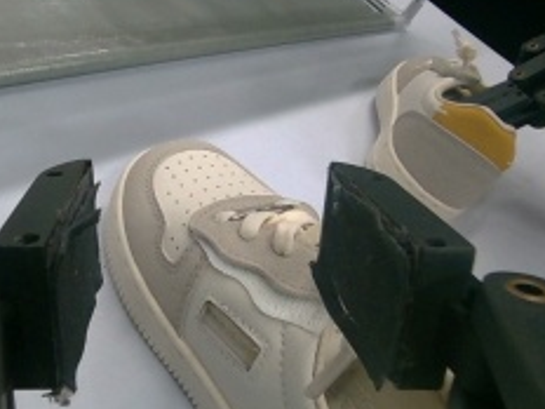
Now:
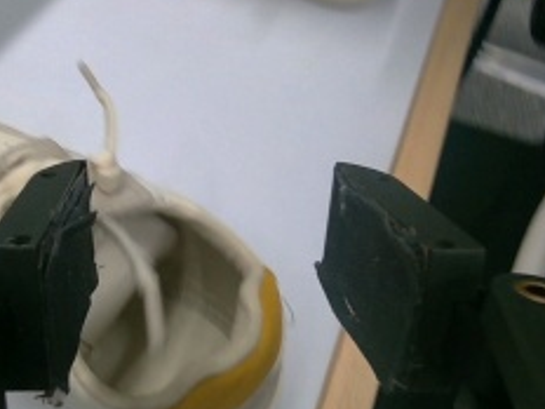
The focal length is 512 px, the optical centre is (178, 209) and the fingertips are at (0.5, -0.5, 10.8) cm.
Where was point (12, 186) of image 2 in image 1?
[291, 221]
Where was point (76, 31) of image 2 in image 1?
[294, 143]
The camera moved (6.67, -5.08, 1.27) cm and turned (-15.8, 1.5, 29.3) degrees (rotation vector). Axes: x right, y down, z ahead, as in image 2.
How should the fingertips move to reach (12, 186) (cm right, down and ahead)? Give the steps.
In image 1: (291, 221)
Lens distortion: small
Without the rotation = (291, 221) rotated by (15.8, -1.5, -29.3) degrees = (237, 27)
Disparity in x = 237 − 12 = 225 px
Pixels from centre = 237 − 178 = 59 px
Depth = (focal length × move right − pixels from centre × move ahead) / disparity = (512 × 6.67 − 59 × 1.27) / 225 = (3415.04 − 74.93) / 225 = 3340.11 / 225 = 14.8 cm
Right of the camera = (x − centre x) × depth / focal length = (12 − 178) × 14.8 / 512 = -4.8 cm
Down from the camera = (y − centre y) × depth / focal length = (186 − 209) × 14.8 / 512 = -0.7 cm
From the fingertips = (right, down, depth) − fingertips = (-4.8, -0.7, 14.8) − (0.5, -0.5, 10.8) = (-5.3, -0.2, 4.0) cm
If I closed now, would that point be between the fingertips? no
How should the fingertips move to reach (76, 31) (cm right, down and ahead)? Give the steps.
In image 1: (294, 143)
Lens distortion: small
Without the rotation = (294, 143) rotated by (15.8, -1.5, -29.3) degrees = (202, -54)
Disparity in x = 202 − 76 = 126 px
Pixels from centre = 202 − 178 = 24 px
Depth = (focal length × move right − pixels from centre × move ahead) / disparity = (512 × 6.67 − 24 × 1.27) / 126 = (3415.04 − 30.48) / 126 = 3384.56 / 126 = 26.9 cm
Right of the camera = (x − centre x) × depth / focal length = (76 − 178) × 26.9 / 512 = -5.4 cm
Down from the camera = (y − centre y) × depth / focal length = (31 − 209) × 26.9 / 512 = -9.4 cm
From the fingertips = (right, down, depth) − fingertips = (-5.4, -9.4, 26.9) − (0.5, -0.5, 10.8) = (-5.9, -8.9, 16.1) cm
If I closed now, would that point be between the fingertips? no
